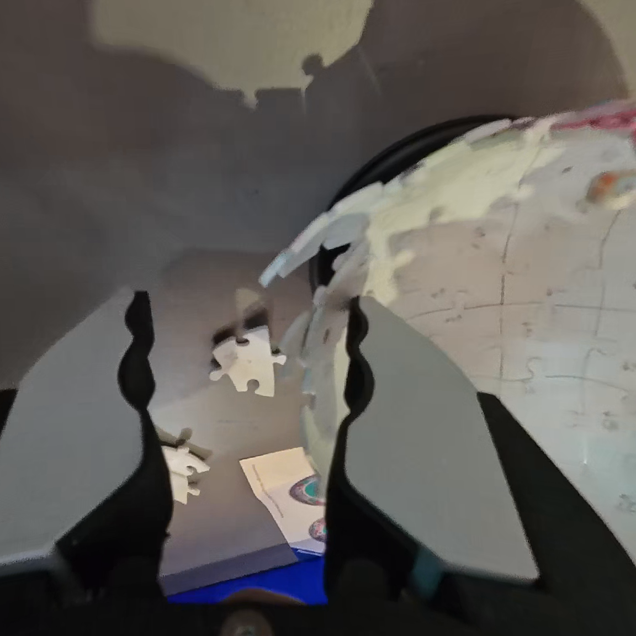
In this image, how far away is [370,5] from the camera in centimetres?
11.2

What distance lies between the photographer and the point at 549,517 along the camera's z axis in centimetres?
7.2

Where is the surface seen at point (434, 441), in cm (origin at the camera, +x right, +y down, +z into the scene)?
(2.0, 2.2, 8.2)

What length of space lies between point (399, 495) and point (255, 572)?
0.316 metres

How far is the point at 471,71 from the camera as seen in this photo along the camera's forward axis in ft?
0.416

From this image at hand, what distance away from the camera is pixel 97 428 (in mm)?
74

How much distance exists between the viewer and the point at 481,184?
0.315 feet

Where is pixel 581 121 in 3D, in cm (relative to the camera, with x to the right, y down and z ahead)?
(4.0, -3.0, 7.8)

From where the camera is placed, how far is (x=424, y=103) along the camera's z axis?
0.130 meters

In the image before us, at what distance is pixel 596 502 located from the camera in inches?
5.49

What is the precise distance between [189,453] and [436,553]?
178 mm

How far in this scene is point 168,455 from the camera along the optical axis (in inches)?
8.45

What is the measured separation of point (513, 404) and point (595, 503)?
33 mm

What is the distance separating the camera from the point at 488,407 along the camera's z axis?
0.092m

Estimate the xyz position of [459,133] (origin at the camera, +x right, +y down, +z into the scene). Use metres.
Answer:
(0.037, -0.051, 0.133)
